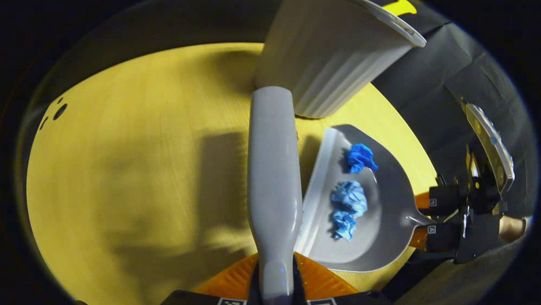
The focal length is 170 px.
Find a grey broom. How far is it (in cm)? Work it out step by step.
Position in the image: (273, 185)
Opposite edges: (252, 230), (299, 227)
Size in pixels = sqrt((299 - 252)**2 + (230 - 227)**2) = 47 px
Real size ~ 2.6 cm
Distance = focal length * real size / size in pixels = 170 * 2.6 / 47 = 9.4 cm
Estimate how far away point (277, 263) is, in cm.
8.4
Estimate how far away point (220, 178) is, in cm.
19.0
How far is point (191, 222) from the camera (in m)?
0.167
